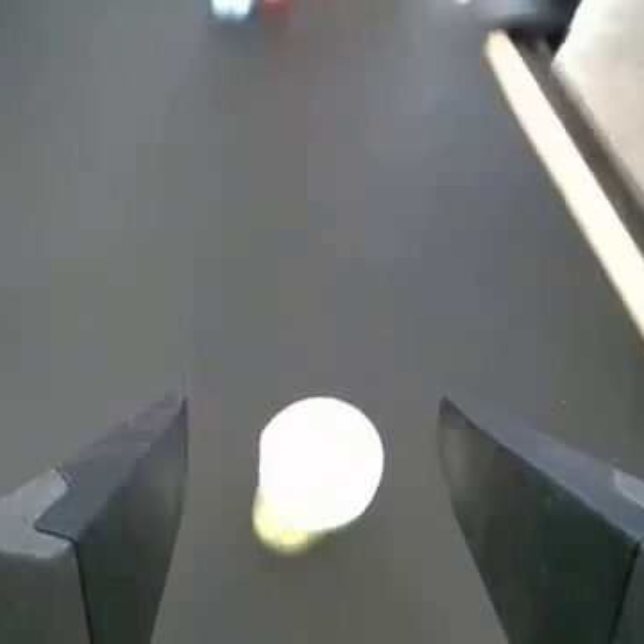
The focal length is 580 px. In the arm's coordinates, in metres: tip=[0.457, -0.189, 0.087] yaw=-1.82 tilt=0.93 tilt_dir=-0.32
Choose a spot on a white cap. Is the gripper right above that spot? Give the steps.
White cap: at (317, 460)
Where the gripper would land: (293, 464)
Gap right in the picture ≈ 0.005 m
Gap up in the picture ≈ 0.000 m
Picture right, in the arm's axes = (cos(yaw), sin(yaw)) = (cos(-1.82), sin(-1.82)) = (-0.247, -0.969)
Picture up, in the arm's axes = (-sin(yaw), cos(yaw)) = (0.969, -0.247)
Move = gap right · picture right + gap up · picture up = 0.005 · (-0.247, -0.969) + 0.000 · (0.969, -0.247) = (-0.001, -0.005) m
New position = tip + move = (0.457, -0.189) + (-0.001, -0.005) = (0.456, -0.194) m
Distance to move = √((-0.001)² + (-0.005)²) = 0.005 m
Lined up (within 0.02 m)? 0.005 < 0.02, so yes
